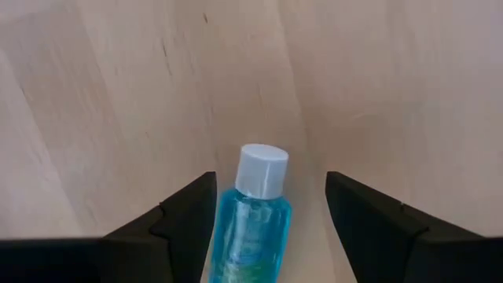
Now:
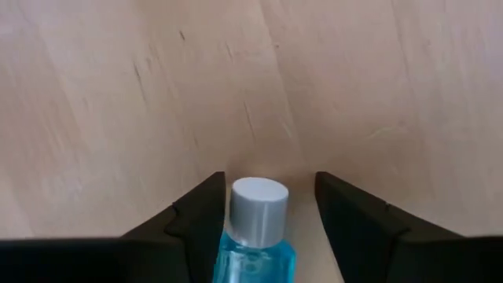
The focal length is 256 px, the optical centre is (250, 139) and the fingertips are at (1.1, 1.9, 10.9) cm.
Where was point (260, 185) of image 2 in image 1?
[264, 149]
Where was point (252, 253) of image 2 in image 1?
[255, 203]
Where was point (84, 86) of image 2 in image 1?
[117, 59]
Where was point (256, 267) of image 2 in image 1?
[258, 215]
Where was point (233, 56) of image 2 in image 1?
[249, 38]
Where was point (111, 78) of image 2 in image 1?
[141, 52]
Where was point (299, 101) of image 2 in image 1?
[303, 83]
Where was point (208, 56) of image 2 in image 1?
[227, 37]
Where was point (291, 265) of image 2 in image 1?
[287, 217]
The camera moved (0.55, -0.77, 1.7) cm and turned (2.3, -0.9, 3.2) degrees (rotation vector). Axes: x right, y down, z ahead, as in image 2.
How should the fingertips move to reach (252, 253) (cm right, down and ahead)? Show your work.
In image 1: (255, 203)
Lens distortion: small
With the camera's turn undone = (255, 203) rotated by (-2.3, 0.9, -3.2) degrees = (263, 214)
Shift in y = 214 - 253 = -39 px
Pixels from centre = 214 - 139 = 75 px
Depth = (focal length * move down - pixels from centre * move ahead) / shift = (256 * (-0.77) - 75 * 1.7) / (-39) = (-197.12 - 127.5) / (-39) = -324.62 / (-39) = 8.3 cm
Right of the camera = (x - centre x) * depth / focal length = (252 - 250) * 8.3 / 256 = 0.1 cm
Down from the camera = (y - centre y) * depth / focal length = (253 - 139) * 8.3 / 256 = 3.7 cm
Offset = (right, down, depth) - fingertips = (0.1, 3.7, 8.3) - (1.1, 1.9, 10.9) = (-1.0, 1.8, -2.6) cm
Between the fingers? maybe
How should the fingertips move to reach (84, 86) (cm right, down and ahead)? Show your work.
In image 1: (117, 59)
Lens distortion: small
With the camera's turn undone = (117, 59) rotated by (-2.3, 0.9, -3.2) degrees = (120, 78)
Shift in x = 120 - 84 = 36 px
Pixels from centre = 120 - 250 = -130 px
Depth = (focal length * move right - pixels from centre * move ahead) / shift = (256 * 0.55 - (-130) * 1.7) / 36 = (140.8 - (-221)) / 36 = 361.8 / 36 = 10.1 cm
Right of the camera = (x - centre x) * depth / focal length = (84 - 250) * 10.1 / 256 = -6.5 cm
Down from the camera = (y - centre y) * depth / focal length = (86 - 139) * 10.1 / 256 = -2.1 cm
Offset = (right, down, depth) - fingertips = (-6.5, -2.1, 10.1) - (1.1, 1.9, 10.9) = (-7.6, -4.0, -0.8) cm
Between the fingers? no
